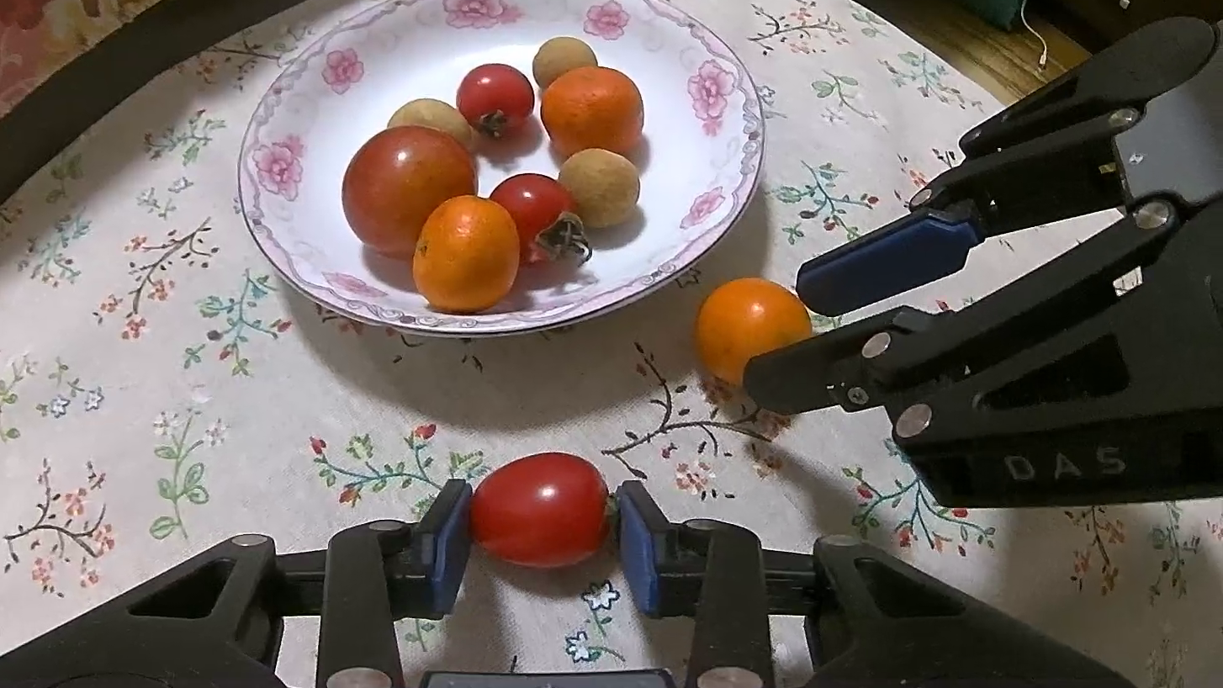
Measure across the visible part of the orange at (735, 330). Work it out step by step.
Actual span ≈ 3.3 cm
Edge pixels: (698, 358), (791, 291)
Apparent span = √((791 − 698)² + (358 − 291)²) = 115 px
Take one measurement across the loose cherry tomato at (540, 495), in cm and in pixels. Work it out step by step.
Actual span ≈ 2.8 cm
Edge pixels: (540, 453), (540, 568)
Apparent span = 568 − 453 = 115 px
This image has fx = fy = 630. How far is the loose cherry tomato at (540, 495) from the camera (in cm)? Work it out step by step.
Depth = focal length × actual span / apparent span = 630 × 2.8 / 115 = 15.3 cm
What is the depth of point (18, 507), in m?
0.165
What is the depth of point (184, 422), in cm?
18.3
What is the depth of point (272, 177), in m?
0.198
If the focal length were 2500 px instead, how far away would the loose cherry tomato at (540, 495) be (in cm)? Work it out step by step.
Depth = focal length × actual span / apparent span = 2500 × 2.8 / 115 = 60.9 cm
